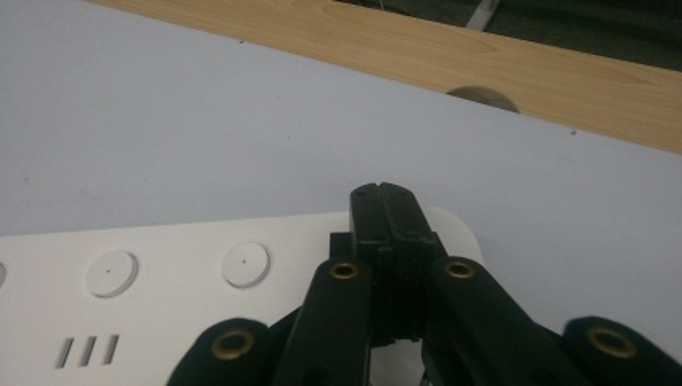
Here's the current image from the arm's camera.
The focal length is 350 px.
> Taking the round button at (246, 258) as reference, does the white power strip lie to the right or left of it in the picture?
left
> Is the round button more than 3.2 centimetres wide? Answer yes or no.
No
